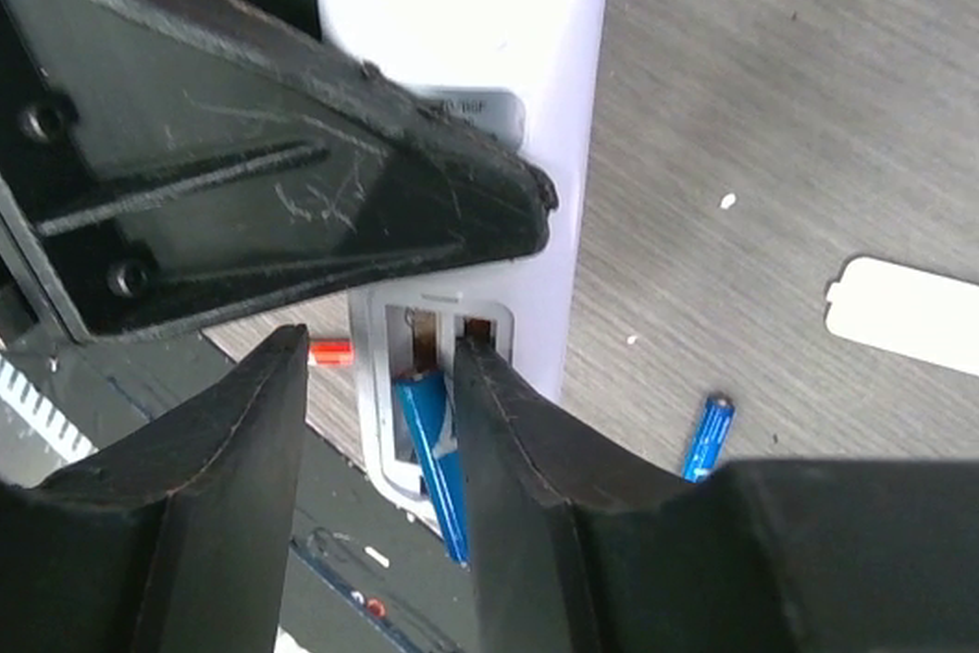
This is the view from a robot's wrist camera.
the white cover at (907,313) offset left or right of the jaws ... right: 17.3 centimetres
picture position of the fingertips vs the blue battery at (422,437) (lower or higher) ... higher
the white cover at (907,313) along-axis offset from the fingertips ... 5.7 centimetres
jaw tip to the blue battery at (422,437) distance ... 2.0 centimetres
